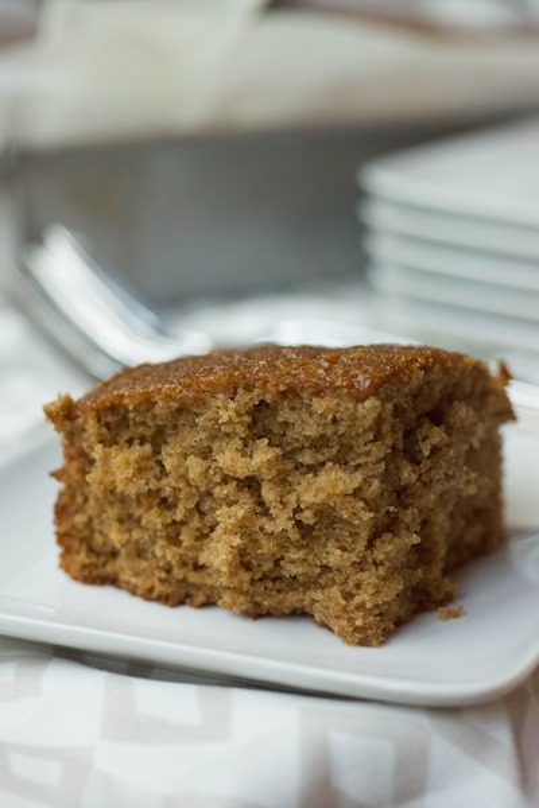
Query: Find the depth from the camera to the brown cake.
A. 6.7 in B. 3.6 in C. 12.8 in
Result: C
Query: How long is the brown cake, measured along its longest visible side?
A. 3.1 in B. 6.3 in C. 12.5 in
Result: A
